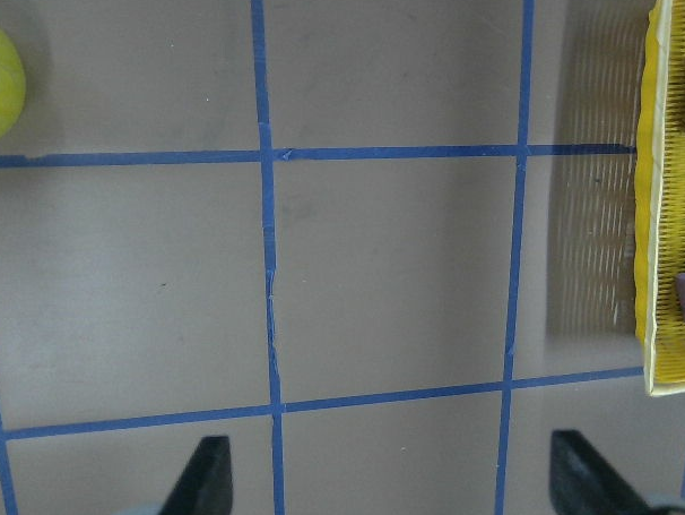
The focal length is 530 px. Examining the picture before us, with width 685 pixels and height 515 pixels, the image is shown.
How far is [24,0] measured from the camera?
1.274ft

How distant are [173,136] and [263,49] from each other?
0.10 meters

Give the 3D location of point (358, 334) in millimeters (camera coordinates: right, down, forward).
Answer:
(16, 73, 496)

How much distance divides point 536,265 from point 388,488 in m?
0.27

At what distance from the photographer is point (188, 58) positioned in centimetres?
41.6

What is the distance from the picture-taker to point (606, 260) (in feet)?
1.72

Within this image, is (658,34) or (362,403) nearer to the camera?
(658,34)

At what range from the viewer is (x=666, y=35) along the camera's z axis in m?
0.42

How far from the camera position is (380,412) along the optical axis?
1.703 ft

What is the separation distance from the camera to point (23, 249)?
42.6 centimetres

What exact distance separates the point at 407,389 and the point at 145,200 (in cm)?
30.0

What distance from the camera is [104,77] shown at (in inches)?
16.09

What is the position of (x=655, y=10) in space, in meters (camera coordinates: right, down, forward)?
(0.263, -0.207, 0.435)

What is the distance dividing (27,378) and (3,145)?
195mm

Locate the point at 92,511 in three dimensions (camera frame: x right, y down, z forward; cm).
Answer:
(-23.1, 23.4, 48.6)

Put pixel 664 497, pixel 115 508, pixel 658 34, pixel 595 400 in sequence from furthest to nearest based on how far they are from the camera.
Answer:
pixel 664 497
pixel 595 400
pixel 115 508
pixel 658 34

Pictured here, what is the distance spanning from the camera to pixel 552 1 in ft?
1.50

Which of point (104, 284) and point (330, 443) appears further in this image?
point (330, 443)

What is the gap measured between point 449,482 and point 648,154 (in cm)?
37.6

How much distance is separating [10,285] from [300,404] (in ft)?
0.88

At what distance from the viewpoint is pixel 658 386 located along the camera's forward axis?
47.1cm

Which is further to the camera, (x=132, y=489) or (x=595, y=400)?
(x=595, y=400)

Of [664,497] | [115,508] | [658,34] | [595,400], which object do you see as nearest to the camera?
[658,34]
